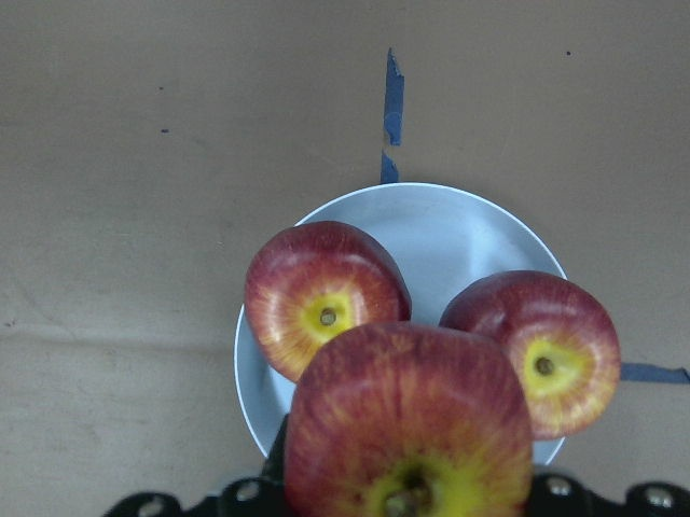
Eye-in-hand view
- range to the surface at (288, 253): 214 millimeters
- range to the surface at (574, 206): 277 millimeters
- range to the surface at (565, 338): 211 millimeters
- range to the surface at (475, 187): 277 millimeters
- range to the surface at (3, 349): 288 millimeters
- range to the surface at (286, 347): 212 millimeters
